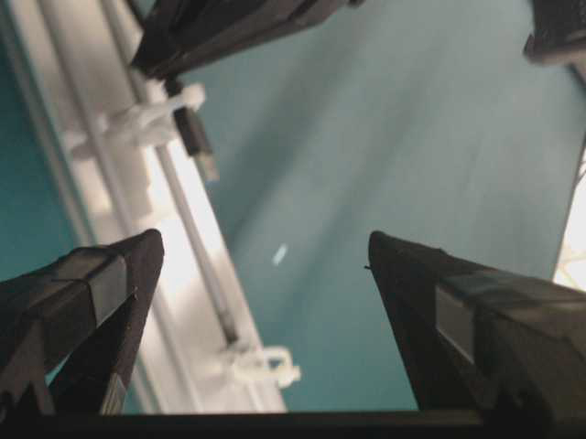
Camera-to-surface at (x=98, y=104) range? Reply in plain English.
It's about 0.267 m away.

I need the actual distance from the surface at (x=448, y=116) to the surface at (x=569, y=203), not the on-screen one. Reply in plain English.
approx 0.192 m

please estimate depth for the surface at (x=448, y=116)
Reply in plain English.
Estimated at 0.474 m.

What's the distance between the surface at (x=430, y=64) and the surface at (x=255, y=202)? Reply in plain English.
They're about 0.219 m apart.

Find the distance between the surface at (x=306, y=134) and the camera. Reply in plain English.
0.378 m or so.

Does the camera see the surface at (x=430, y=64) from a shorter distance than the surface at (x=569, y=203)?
yes

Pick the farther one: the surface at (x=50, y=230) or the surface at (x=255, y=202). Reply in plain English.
The surface at (x=255, y=202) lies farther out.

